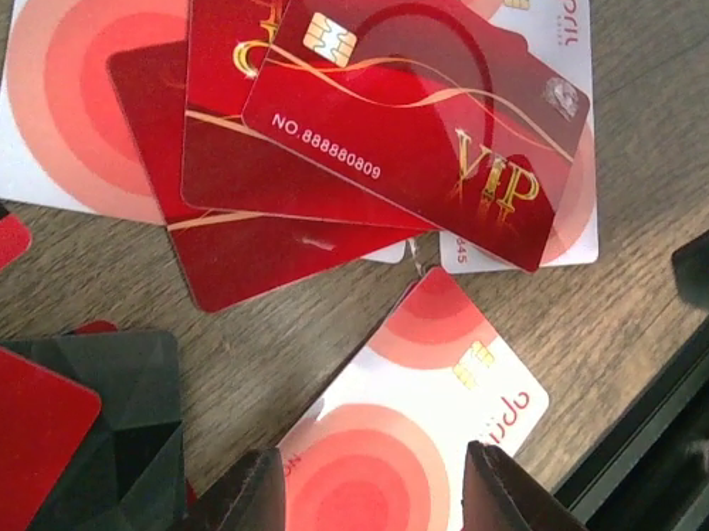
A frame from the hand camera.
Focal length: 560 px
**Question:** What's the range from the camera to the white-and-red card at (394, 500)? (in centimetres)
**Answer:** about 13.3 cm

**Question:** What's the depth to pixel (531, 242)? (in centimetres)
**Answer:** about 14.8 cm

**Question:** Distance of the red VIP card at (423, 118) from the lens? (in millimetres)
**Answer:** about 134 mm

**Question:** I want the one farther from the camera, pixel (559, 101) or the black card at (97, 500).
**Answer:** pixel (559, 101)

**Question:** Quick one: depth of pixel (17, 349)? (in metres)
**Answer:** about 0.101 m

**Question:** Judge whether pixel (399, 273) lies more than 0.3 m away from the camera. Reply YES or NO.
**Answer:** NO

